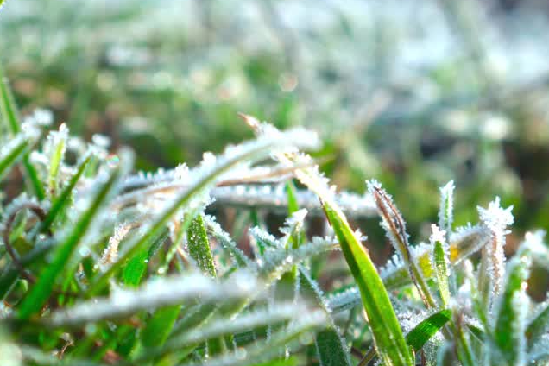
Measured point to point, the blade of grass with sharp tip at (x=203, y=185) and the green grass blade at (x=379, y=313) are 3cm apart.
